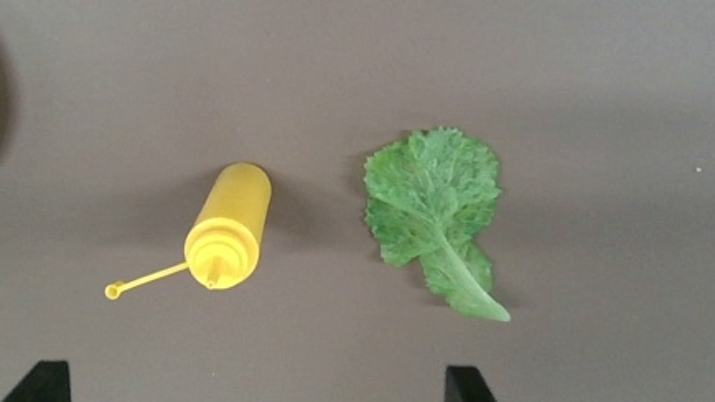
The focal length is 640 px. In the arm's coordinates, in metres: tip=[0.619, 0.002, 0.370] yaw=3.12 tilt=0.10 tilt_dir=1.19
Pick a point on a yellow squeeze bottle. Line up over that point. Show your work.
Yellow squeeze bottle: pixel (223, 244)
Spot straight below the gripper: (303, 126)
Gap right in the picture: about -0.045 m
Gap up in the picture: about -0.046 m
Picture right, in the arm's axes = (cos(yaw), sin(yaw)) = (cos(3.12), sin(3.12)) = (-1.000, 0.022)
Picture up, in the arm's axes = (-sin(yaw), cos(yaw)) = (-0.022, -1.000)
Move = gap right * picture right + gap up * picture up = -0.045 * (-1.000, 0.022) + (-0.046) * (-0.022, -1.000) = (0.046, 0.045) m
Goal = tip + move = (0.619, 0.002) + (0.046, 0.045) = (0.665, 0.047) m
Distance to move = sqrt(0.046^2 + 0.045^2) = 0.064 m
Lined up before moving (within 0.02 m)? 0.064 >= 0.02, so no
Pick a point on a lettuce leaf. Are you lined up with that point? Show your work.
Lettuce leaf: pixel (435, 193)
Spot straight below the gripper: (303, 126)
Gap right in the picture: about 0.106 m
Gap up in the picture: about -0.053 m
Picture right, in the arm's axes = (cos(yaw), sin(yaw)) = (cos(3.12), sin(3.12)) = (-1.000, 0.022)
Picture up, in the arm's axes = (-sin(yaw), cos(yaw)) = (-0.022, -1.000)
Move = gap right * picture right + gap up * picture up = 0.106 * (-1.000, 0.022) + (-0.053) * (-0.022, -1.000) = (-0.105, 0.055) m
Goal = tip + move = (0.619, 0.002) + (-0.105, 0.055) = (0.514, 0.057) m
Distance to move = sqrt((-0.105)^2 + 0.055^2) = 0.119 m
Lined up (within 0.02 m)? 0.119 >= 0.02, so no
